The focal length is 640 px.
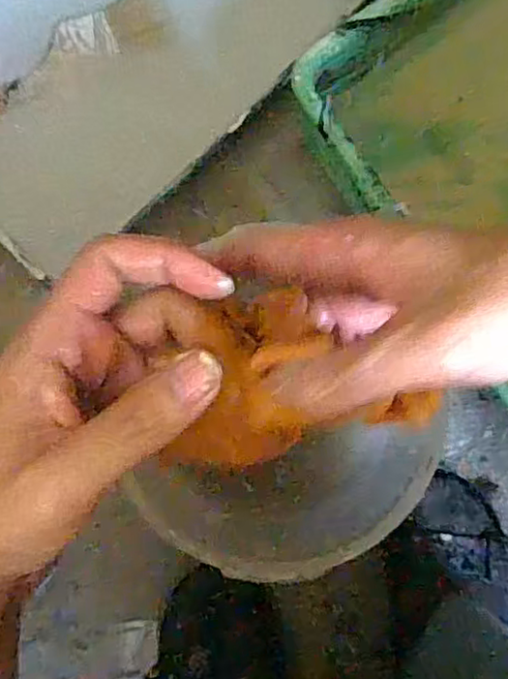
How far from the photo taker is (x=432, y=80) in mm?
556

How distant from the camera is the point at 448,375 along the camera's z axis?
8.11 inches

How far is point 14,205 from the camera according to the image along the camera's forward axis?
0.527 m

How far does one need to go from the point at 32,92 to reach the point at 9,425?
39.7 cm

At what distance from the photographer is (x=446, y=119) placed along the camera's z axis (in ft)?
1.853

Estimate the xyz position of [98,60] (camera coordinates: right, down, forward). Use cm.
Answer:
(-13.1, -23.5, 53.0)

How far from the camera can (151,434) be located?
8.00 inches

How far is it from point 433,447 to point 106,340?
246 mm

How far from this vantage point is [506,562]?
517 mm

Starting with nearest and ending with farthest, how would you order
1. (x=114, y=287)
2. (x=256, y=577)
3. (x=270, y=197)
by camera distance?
(x=114, y=287), (x=256, y=577), (x=270, y=197)

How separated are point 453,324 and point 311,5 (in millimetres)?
431

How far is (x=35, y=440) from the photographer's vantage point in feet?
0.712

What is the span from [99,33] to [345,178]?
253mm

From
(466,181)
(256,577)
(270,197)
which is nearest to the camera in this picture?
(256,577)

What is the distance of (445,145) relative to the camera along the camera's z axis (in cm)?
56.8

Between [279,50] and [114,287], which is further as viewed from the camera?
[279,50]

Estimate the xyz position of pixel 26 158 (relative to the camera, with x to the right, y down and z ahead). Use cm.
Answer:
(-18.9, -15.1, 52.8)

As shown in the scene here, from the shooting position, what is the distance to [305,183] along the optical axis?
0.497 metres

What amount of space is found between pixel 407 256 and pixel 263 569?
0.250m

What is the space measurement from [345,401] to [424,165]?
1.377 ft

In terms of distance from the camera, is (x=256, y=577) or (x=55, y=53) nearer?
(x=256, y=577)

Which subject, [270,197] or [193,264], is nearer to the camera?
[193,264]

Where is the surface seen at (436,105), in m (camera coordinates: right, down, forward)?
(0.164, -0.211, 0.563)
